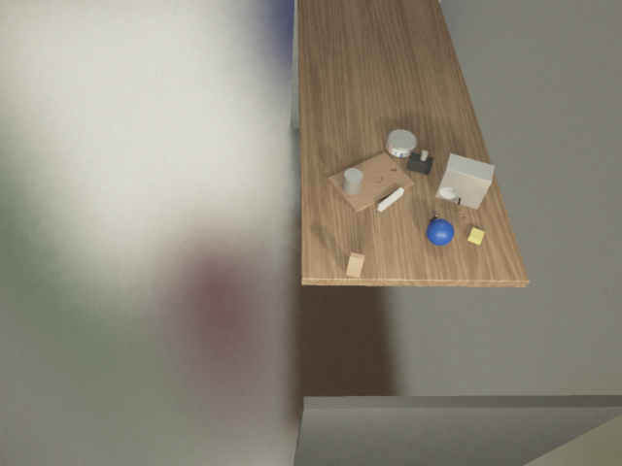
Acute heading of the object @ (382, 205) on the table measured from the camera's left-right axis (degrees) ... 44
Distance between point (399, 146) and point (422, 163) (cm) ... 8.4
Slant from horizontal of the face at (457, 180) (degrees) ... 90
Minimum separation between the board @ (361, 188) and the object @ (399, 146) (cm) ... 1.4
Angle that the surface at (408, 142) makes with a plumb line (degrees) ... 88
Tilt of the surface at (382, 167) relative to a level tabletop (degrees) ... 0
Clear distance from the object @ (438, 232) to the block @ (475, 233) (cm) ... 4.8
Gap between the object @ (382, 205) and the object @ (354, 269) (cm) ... 19.7
